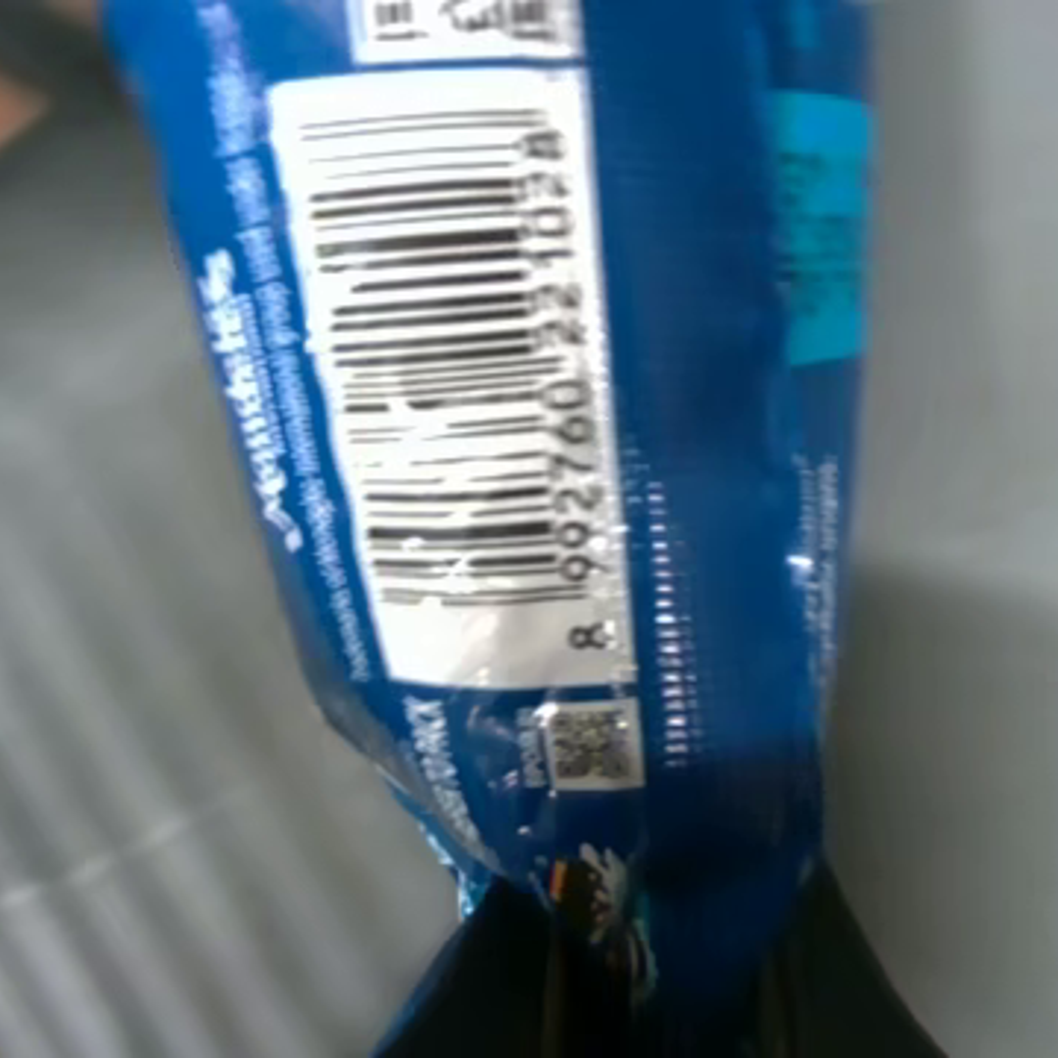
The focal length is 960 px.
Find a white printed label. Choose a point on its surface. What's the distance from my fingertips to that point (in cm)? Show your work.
Where the fingertips would meet: pixel (644, 869), depth ~ 9.5 cm
White printed label: pixel (430, 157), depth ~ 6.1 cm
Ahead = object depth - fingertip depth = 6.1 - 9.5 = -3.4 cm
Right of the fingertips ~ -1.3 cm
Down from the fingertips ~ -5.8 cm
Distance = sqrt(ahead**2 + right**2 + down**2) = sqrt((-3.4)**2 + (-1.3)**2 + (-5.8)**2) = 6.8 cm
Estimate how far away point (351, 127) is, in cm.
6.1
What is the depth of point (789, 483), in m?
0.073
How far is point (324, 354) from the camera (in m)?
0.066
